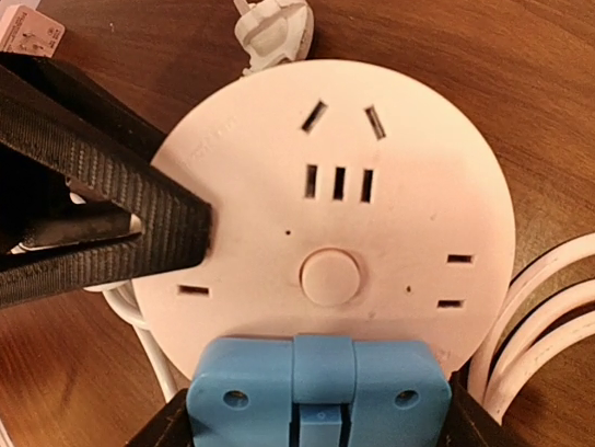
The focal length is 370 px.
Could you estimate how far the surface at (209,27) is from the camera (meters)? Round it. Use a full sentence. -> Along the camera's viewing axis, the surface at (209,27) is 0.19 meters out.
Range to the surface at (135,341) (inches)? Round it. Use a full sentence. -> The distance from the camera to the surface at (135,341) is 7 inches.
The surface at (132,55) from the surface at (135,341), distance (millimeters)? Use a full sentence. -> The estimated distance from the surface at (135,341) to the surface at (132,55) is 184 millimeters.
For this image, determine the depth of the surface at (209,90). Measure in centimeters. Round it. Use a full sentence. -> Along the camera's viewing axis, the surface at (209,90) is 18 centimeters out.
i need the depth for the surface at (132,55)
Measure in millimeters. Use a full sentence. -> The surface at (132,55) appears at a camera distance of 219 millimeters.
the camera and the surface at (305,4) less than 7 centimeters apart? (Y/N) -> N
